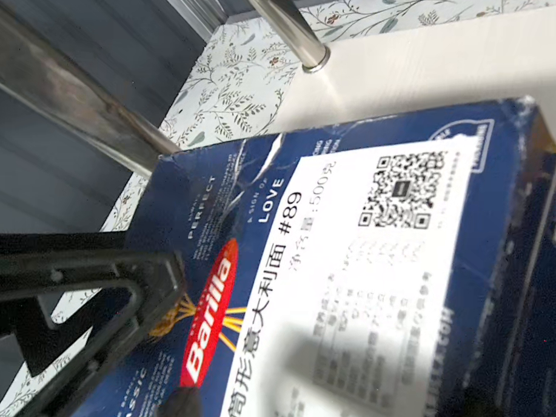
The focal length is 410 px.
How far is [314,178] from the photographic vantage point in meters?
0.15

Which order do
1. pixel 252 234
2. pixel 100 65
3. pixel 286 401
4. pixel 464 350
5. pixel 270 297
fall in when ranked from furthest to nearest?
1. pixel 100 65
2. pixel 252 234
3. pixel 270 297
4. pixel 286 401
5. pixel 464 350

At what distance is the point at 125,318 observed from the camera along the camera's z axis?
0.13 m

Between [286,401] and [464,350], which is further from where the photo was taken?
[286,401]

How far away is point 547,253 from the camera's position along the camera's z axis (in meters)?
0.11

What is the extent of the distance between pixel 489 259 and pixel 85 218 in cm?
64.5

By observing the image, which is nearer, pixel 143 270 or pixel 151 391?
pixel 143 270

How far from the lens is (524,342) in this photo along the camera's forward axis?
0.348 ft

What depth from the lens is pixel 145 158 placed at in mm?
263

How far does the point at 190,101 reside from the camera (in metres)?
0.62

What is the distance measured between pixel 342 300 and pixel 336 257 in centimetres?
1.3

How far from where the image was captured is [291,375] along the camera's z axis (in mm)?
120

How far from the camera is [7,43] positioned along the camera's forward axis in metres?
0.20

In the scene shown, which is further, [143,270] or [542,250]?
[143,270]

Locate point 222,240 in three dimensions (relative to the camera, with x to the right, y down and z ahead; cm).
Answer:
(-2.1, 1.1, 17.0)

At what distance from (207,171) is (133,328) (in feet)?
0.28

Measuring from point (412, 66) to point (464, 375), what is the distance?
0.26 m

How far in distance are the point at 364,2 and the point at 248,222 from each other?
0.42 meters

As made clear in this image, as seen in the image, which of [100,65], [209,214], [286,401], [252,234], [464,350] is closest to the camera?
[464,350]

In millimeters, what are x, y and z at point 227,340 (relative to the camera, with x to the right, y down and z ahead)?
(-16, 41, 143)

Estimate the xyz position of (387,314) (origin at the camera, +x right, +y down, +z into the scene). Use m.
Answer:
(0.029, 0.026, 0.107)

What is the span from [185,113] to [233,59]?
0.10 metres

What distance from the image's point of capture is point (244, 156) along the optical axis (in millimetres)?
180
